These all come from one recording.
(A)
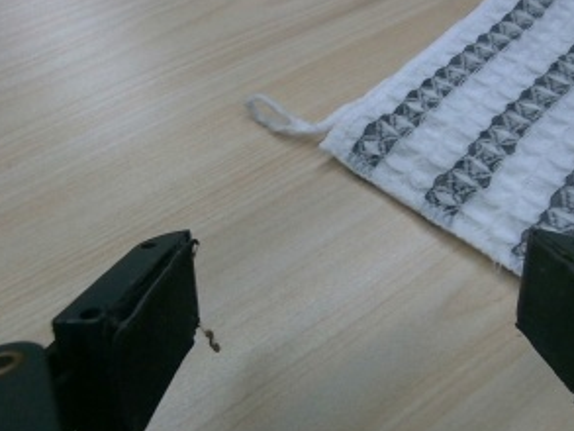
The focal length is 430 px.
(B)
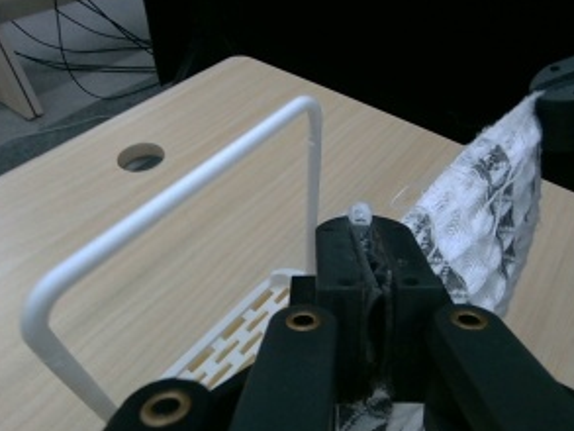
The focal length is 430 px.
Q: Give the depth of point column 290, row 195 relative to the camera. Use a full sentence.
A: The estimated depth of point column 290, row 195 from the camera is 434 millimeters.
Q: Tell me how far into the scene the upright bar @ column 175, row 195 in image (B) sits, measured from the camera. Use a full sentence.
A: The upright bar @ column 175, row 195 in image (B) has a depth from the camera of 155 millimeters.
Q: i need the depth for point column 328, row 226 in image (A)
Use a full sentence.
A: The distance from the camera to point column 328, row 226 in image (A) is 147 millimeters.
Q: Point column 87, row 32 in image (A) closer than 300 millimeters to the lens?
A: Yes
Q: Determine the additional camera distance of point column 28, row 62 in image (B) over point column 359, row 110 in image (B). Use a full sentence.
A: With point column 359, row 110 in image (B) set to zero depth, point column 28, row 62 in image (B) sits at 1293 millimeters.
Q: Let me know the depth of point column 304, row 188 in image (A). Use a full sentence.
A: From where the picture was taken, point column 304, row 188 in image (A) is about 156 millimeters away.
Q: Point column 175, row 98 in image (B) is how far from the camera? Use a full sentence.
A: Point column 175, row 98 in image (B) appears at a camera distance of 553 millimeters.
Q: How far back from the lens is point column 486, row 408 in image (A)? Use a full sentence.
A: The camera sees point column 486, row 408 in image (A) at a depth of 112 millimeters.
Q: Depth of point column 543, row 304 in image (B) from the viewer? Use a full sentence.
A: Seen from the camera, point column 543, row 304 in image (B) lies at a depth of 345 millimeters.
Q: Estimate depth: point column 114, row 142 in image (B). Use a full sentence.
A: The camera's distance to point column 114, row 142 in image (B) comes out to 492 millimeters.
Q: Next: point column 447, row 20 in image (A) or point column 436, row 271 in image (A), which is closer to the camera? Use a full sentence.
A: Between point column 447, row 20 in image (A) and point column 436, row 271 in image (A), the one closer to the camera is point column 436, row 271 in image (A).
